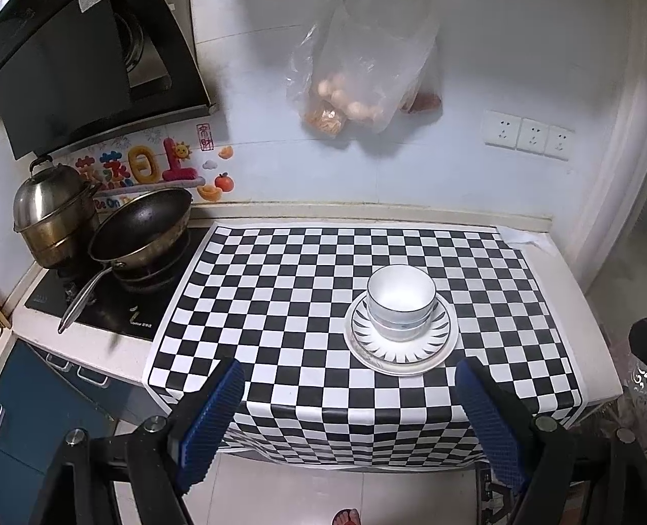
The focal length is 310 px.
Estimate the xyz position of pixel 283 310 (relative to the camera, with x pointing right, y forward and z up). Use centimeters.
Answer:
(-8.1, 62.4, -9.7)

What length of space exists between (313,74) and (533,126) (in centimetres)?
54.2

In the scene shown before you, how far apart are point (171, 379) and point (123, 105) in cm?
54.4

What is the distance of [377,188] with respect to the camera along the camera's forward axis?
0.799 metres

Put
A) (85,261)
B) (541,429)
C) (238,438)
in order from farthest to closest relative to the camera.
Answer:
(85,261)
(238,438)
(541,429)

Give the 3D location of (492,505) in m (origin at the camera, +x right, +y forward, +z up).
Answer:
(0.581, 0.726, -0.865)

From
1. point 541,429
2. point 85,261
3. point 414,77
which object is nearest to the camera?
point 541,429

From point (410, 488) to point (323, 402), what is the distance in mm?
809

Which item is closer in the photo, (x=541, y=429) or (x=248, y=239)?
(x=541, y=429)

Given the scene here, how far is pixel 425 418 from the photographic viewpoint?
1.439 ft

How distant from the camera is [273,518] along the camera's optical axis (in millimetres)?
854

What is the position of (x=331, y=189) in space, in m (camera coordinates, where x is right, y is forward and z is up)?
(0.020, 0.821, 0.197)

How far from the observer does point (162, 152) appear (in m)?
0.784

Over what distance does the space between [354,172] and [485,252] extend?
39.4 centimetres

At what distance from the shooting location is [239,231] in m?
0.838

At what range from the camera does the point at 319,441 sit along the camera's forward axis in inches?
21.04

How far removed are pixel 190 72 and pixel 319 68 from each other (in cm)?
27.6

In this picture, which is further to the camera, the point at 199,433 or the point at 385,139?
the point at 385,139

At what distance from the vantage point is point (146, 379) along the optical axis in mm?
508

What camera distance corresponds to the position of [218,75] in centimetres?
62.7

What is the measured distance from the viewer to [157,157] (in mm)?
796

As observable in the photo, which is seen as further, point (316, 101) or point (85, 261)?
point (85, 261)

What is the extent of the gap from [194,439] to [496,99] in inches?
31.17
